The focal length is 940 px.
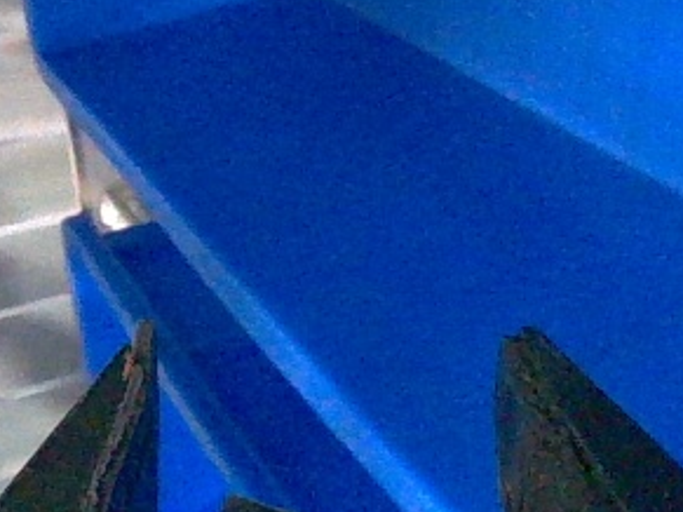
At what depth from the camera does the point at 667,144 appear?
14.51 inches

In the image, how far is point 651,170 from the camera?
380mm

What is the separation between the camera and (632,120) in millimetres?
379

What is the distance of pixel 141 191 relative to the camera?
0.39 meters

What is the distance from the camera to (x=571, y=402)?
0.289 ft

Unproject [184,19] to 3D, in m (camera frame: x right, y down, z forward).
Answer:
(-0.088, -0.132, 0.511)

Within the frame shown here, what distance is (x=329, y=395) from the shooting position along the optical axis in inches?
11.46

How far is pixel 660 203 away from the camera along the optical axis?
0.37 m

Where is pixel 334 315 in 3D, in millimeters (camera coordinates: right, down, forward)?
(-3, 20, 318)

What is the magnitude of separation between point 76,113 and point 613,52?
25.1 centimetres

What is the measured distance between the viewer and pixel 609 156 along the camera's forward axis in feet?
1.29

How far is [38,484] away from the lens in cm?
7.2

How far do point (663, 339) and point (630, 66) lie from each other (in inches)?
4.60

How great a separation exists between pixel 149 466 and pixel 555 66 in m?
0.36

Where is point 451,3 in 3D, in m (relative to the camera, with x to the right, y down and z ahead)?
(0.053, -0.121, 0.447)
